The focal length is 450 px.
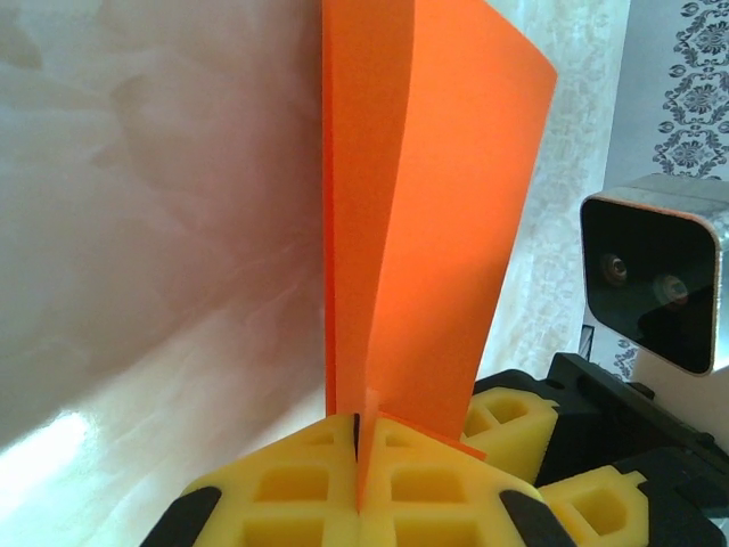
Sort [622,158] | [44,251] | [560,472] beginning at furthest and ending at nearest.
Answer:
[622,158] > [560,472] > [44,251]

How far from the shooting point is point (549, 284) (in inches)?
15.39

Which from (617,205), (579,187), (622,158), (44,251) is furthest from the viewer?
(622,158)

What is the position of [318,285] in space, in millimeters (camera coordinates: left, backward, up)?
(12, -145, -3)

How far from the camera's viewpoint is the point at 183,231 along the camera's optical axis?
0.340 feet

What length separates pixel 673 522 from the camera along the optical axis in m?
0.09

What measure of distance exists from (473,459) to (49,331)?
8.1 centimetres

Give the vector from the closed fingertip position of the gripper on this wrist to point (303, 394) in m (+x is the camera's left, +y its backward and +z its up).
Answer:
(0.019, -0.057, -0.005)

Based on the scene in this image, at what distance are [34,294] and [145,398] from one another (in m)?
0.04

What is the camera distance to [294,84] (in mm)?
121

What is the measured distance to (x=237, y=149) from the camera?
0.11m

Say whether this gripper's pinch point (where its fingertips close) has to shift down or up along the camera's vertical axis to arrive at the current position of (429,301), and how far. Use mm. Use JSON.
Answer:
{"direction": "up", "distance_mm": 29}

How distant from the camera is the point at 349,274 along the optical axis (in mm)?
88

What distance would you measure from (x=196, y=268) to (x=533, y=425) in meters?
0.10

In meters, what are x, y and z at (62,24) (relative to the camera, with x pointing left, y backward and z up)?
(0.051, -0.077, 0.044)

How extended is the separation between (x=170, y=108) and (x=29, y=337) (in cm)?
5.3

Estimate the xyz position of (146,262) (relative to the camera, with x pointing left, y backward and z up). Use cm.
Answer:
(4.6, -9.8, 0.3)

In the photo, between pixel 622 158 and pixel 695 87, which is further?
pixel 622 158

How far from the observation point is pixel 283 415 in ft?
0.47

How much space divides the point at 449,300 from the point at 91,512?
0.311 feet

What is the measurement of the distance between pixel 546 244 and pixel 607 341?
1.257ft

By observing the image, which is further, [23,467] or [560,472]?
[560,472]

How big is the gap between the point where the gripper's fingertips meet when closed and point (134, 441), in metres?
0.05

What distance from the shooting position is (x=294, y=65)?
120 millimetres

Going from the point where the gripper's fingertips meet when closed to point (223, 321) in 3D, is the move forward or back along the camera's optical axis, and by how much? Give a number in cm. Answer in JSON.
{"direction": "forward", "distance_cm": 2.4}

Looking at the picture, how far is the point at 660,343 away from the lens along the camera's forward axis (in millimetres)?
115

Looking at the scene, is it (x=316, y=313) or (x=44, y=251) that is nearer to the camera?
(x=44, y=251)
